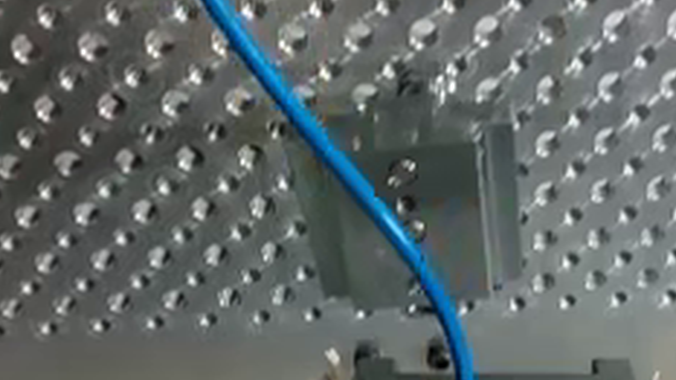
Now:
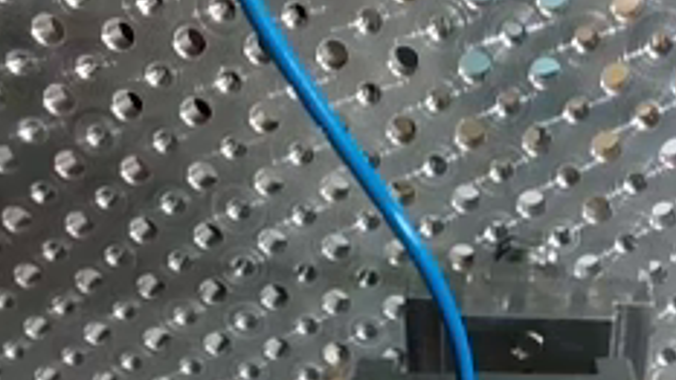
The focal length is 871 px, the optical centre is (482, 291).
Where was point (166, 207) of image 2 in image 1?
[66, 83]
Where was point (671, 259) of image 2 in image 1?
[565, 72]
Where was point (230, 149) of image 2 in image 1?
[115, 15]
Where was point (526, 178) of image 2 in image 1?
[414, 7]
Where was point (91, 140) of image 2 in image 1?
out of view
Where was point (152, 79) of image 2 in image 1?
out of view
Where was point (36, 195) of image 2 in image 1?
out of view
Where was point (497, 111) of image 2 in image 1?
out of view
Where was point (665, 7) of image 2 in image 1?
out of view
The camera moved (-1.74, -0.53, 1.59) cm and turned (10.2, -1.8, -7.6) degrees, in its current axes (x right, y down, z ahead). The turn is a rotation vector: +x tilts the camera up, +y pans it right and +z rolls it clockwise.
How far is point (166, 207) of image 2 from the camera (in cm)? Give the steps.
Match in image 1: (66, 83)
Lens distortion: small
With the camera's turn undone = (66, 83) rotated by (-10.2, 1.8, 7.6) degrees = (131, 195)
Shift in x = 131 - 166 = -35 px
Pixels from centre = 131 - 482 = -351 px
Depth = (focal length × move right - pixels from centre × move ahead) / shift = (871 × (-1.74) - (-351) × 1.59) / (-35) = (-1515.54 - (-558.09)) / (-35) = -957.45 / (-35) = 27.4 cm
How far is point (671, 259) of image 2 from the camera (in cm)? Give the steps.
Match in image 1: (565, 72)
Lens distortion: small
With the camera's turn undone = (565, 72) rotated by (-10.2, 1.8, 7.6) degrees = (608, 245)
Shift in x = 608 - 671 = -63 px
Pixels from centre = 608 - 482 = 126 px
Depth = (focal length × move right - pixels from centre × move ahead) / shift = (871 × (-1.74) - 126 × 1.59) / (-63) = (-1515.54 - 200.34) / (-63) = -1715.88 / (-63) = 27.2 cm
